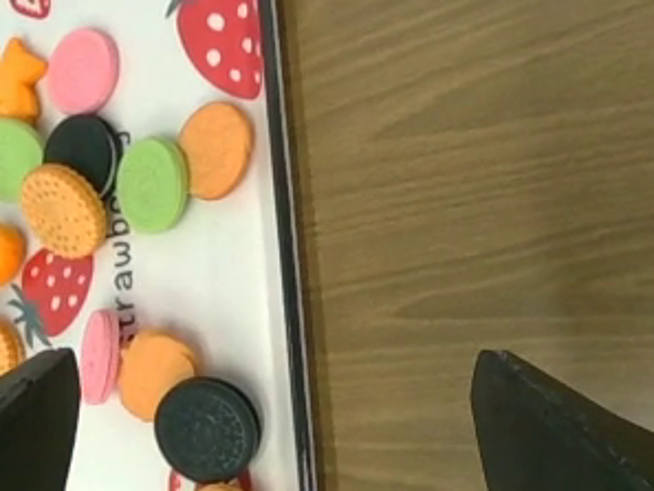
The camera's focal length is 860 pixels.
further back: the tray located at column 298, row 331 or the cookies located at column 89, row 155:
cookies
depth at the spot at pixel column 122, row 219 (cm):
41.3
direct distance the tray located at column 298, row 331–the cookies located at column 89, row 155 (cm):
14.5
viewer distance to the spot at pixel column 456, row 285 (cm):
33.2
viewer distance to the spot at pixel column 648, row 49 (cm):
30.6
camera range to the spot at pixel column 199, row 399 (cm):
35.7
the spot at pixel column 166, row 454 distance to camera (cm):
36.5
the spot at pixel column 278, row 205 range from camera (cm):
35.8
